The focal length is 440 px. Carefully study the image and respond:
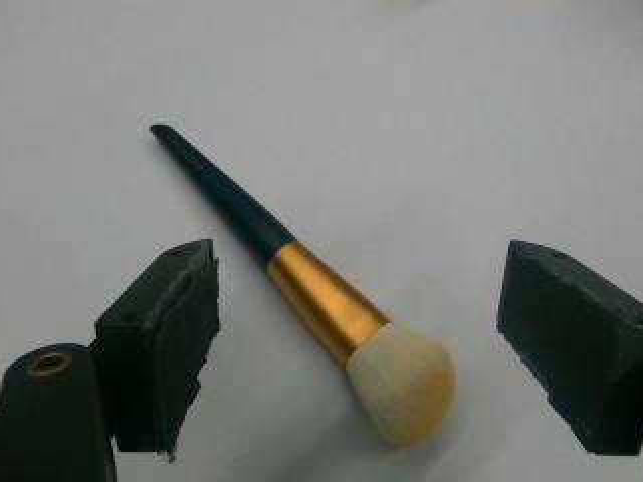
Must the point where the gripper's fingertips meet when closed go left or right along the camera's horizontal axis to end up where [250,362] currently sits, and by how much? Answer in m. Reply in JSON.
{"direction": "left", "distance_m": 0.035}

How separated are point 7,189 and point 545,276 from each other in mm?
220

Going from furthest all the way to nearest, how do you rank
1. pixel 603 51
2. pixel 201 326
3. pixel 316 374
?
pixel 603 51
pixel 316 374
pixel 201 326

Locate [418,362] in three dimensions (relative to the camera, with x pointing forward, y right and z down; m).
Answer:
(0.137, 0.031, 0.038)

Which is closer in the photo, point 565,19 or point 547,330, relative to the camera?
point 547,330

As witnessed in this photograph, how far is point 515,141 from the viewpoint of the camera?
224mm

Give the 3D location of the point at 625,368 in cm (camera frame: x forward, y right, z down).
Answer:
(6.8, 4.8, 2.0)

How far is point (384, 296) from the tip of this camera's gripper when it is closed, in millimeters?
63

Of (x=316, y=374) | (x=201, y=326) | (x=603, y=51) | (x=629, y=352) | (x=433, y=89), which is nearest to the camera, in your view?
(x=629, y=352)

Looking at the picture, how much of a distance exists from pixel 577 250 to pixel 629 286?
0.94 inches

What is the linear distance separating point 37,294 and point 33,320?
11mm

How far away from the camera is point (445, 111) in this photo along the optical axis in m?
0.236

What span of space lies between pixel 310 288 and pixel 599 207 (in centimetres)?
14.5

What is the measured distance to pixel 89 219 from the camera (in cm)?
18.9

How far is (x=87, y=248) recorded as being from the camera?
0.594 feet

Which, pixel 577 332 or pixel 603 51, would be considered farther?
pixel 603 51

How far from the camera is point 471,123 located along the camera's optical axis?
0.231 m

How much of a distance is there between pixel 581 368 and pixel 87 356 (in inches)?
3.21

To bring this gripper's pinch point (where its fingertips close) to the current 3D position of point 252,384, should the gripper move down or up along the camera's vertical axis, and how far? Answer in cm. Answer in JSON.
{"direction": "down", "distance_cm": 4.3}

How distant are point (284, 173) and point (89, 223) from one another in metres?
0.088

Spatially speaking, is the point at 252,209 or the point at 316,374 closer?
the point at 316,374

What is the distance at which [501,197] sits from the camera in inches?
7.98

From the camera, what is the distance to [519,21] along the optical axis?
0.956 feet

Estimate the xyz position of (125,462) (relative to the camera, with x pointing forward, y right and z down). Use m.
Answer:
(0.124, -0.056, 0.064)

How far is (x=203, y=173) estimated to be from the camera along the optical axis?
195 mm

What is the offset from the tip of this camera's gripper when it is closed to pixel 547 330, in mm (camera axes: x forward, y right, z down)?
(-29, 34, 10)

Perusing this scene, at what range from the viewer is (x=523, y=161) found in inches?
8.53
